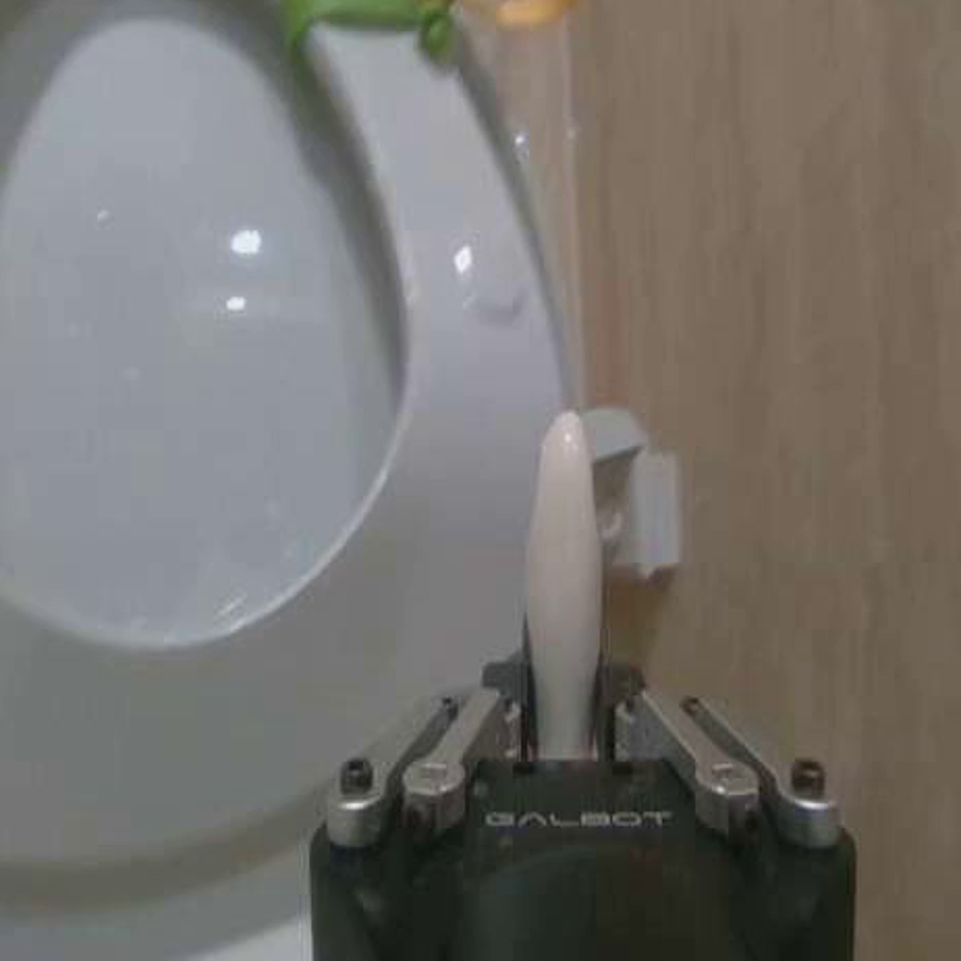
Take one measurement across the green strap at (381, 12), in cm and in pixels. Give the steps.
True size ≈ 9.4 cm
Edge pixels: (280, 5), (448, 17)
Apparent size = √((448 - 280)² + (17 - 5)²) = 168 px
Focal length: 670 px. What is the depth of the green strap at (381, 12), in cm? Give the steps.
Distance = focal length · true size / apparent size = 670 · 9.4 / 168 = 37.5 cm
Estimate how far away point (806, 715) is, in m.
0.59
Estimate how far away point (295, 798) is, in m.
0.31
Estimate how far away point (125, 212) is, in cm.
34.3
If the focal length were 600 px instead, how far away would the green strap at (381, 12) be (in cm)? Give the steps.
Distance = focal length · true size / apparent size = 600 · 9.4 / 168 = 33.6 cm
